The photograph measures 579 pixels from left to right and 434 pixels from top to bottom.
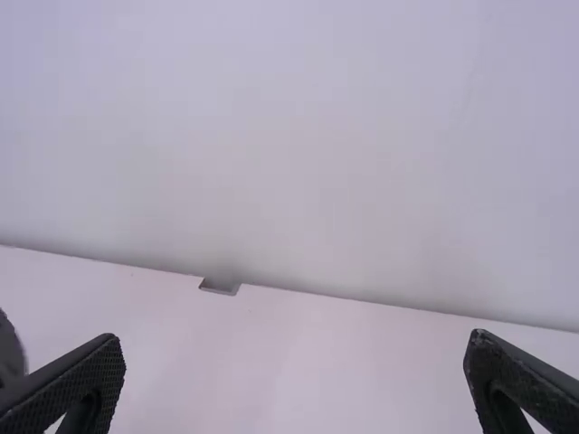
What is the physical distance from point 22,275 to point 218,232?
1.150 ft

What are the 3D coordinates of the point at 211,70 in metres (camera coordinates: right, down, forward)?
(-0.102, -0.193, 0.455)

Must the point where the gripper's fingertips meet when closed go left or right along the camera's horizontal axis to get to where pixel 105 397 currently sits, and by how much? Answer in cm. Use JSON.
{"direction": "left", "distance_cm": 4.7}

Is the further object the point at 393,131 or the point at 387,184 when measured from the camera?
the point at 387,184

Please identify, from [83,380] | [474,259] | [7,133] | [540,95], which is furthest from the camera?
[7,133]

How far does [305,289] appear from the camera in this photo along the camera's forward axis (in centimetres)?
59.4

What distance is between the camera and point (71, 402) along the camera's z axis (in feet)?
0.246

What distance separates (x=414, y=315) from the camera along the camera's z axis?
0.529 meters

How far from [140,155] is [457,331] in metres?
0.533

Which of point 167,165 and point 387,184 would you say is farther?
point 167,165

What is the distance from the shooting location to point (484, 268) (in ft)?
1.653

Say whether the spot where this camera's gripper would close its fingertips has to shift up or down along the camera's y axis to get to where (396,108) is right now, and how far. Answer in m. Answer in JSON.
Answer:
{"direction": "up", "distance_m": 0.172}

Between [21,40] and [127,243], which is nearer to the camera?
[21,40]

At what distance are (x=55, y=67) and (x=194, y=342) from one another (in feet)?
1.428

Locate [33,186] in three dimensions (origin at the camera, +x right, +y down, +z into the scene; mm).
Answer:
(-453, -61, 618)

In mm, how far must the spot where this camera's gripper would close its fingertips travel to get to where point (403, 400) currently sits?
385

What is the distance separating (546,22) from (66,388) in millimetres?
482

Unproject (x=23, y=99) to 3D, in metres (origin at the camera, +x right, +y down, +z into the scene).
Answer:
(-0.407, -0.187, 0.536)

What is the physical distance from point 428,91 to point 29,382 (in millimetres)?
442

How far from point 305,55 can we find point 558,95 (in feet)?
0.934

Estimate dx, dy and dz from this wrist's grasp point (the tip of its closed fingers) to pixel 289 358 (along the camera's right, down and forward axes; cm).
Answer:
(-0.3, 14.4, 36.7)

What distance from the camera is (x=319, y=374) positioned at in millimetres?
441

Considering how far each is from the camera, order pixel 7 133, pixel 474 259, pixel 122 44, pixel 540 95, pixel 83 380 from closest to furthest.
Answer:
1. pixel 83 380
2. pixel 540 95
3. pixel 122 44
4. pixel 474 259
5. pixel 7 133

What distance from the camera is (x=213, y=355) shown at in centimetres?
46.6

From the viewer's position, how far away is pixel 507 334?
0.495 metres

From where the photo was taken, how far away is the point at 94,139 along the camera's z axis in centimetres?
54.3

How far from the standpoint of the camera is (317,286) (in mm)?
584
